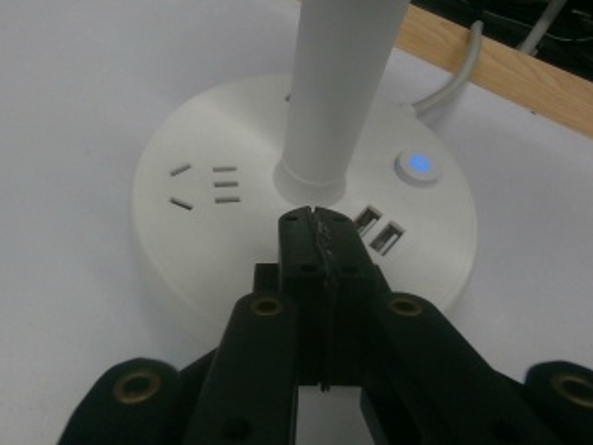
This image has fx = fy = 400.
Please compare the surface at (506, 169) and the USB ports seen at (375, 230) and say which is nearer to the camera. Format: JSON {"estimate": "USB ports seen at (375, 230)"}
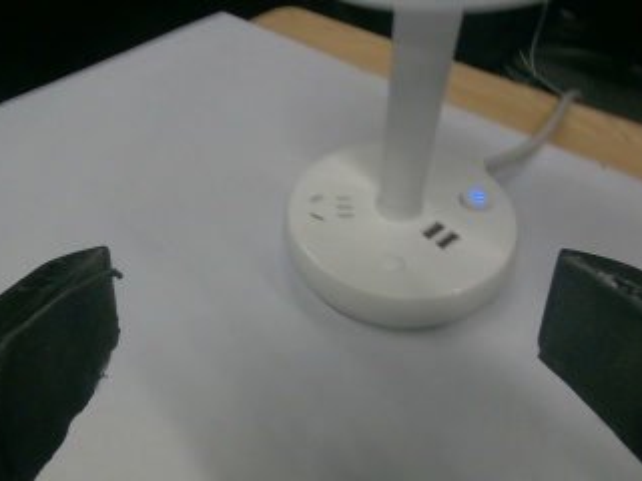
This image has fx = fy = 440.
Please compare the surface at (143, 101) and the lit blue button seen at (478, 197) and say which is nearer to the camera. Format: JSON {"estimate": "lit blue button seen at (478, 197)"}
